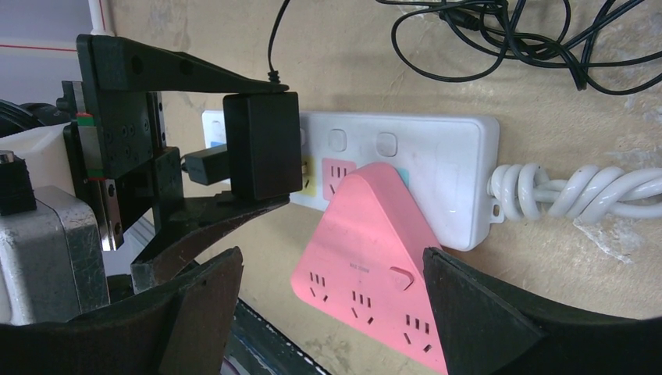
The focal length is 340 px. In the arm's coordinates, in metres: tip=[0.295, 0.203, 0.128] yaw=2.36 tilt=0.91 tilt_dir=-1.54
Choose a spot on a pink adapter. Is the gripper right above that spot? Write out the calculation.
Pink adapter: at (367, 226)
Going straight down, the gripper lands at: (415, 215)
Error right in the picture: about -0.025 m
Error up in the picture: about -0.009 m
Picture right, in the arm's axes = (cos(yaw), sin(yaw)) = (cos(2.36), sin(2.36)) = (-0.710, 0.704)
Picture up, in the arm's axes = (-sin(yaw), cos(yaw)) = (-0.704, -0.710)
Move = error right * picture right + error up * picture up = -0.025 * (-0.710, 0.704) + (-0.009) * (-0.704, -0.710) = (0.024, -0.011) m
Target = tip + move = (0.295, 0.203) + (0.024, -0.011) = (0.319, 0.192) m
Length of the move = sqrt(0.024^2 + (-0.011)^2) = 0.026 m
Lined up (within 0.02 m)? 0.026 >= 0.02, so no
